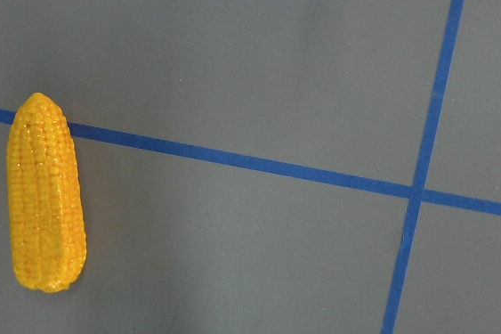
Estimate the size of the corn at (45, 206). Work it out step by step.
Actual size: about 13.5 cm
Edge pixels: (37, 92), (52, 291)
Apparent size = sqrt((52 - 37)^2 + (291 - 92)^2) = 200 px
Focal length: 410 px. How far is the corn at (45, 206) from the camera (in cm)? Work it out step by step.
Distance = focal length * actual size / apparent size = 410 * 13.5 / 200 = 27.7 cm
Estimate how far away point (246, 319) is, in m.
0.321
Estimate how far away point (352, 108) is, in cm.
31.6
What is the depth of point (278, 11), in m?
0.310
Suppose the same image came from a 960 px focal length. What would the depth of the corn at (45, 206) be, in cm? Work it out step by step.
Distance = focal length * actual size / apparent size = 960 * 13.5 / 200 = 64.8 cm
